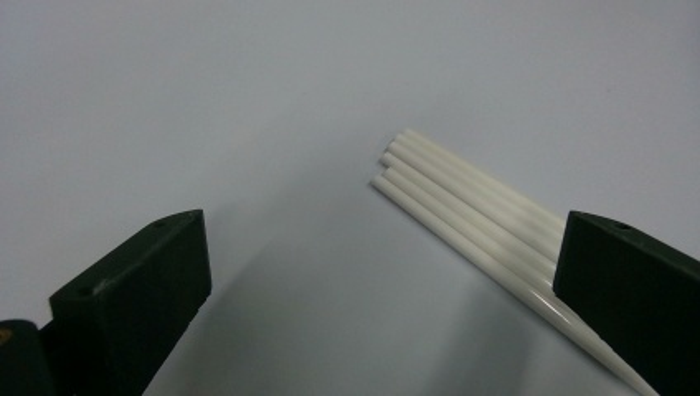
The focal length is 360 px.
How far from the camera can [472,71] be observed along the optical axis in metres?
0.157

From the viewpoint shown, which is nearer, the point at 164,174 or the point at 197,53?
the point at 164,174

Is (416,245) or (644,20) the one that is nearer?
(416,245)

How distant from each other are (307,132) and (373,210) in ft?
0.132

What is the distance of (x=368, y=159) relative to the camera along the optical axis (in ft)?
0.430

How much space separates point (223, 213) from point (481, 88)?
116 millimetres

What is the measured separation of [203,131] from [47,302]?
0.233 ft

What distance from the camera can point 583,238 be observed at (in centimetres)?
7.8

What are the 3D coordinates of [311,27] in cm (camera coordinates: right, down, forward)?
(-1.8, -7.9, 16.5)

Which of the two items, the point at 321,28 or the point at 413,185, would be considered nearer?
the point at 413,185

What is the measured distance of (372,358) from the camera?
0.099m

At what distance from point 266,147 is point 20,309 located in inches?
3.35

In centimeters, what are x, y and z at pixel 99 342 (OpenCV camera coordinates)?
(-3.9, 2.2, 5.5)

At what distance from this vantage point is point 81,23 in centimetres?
15.9

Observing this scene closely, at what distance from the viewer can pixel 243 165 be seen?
0.415 ft

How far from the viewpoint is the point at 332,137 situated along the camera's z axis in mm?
135

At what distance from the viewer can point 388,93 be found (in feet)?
0.484

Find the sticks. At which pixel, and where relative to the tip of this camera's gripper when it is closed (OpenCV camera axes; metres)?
(474, 216), offset (0.032, -0.001, 0.005)
